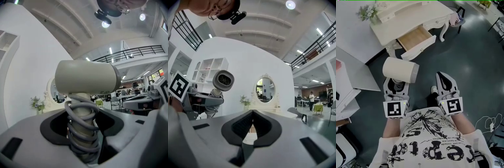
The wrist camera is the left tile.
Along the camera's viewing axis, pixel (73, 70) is 69 mm out.
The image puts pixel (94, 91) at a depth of 81 mm.
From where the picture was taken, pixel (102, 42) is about 3466 mm away.
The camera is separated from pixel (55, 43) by 996 mm.
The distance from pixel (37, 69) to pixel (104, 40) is 5081 mm.
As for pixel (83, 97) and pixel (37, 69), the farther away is pixel (37, 69).
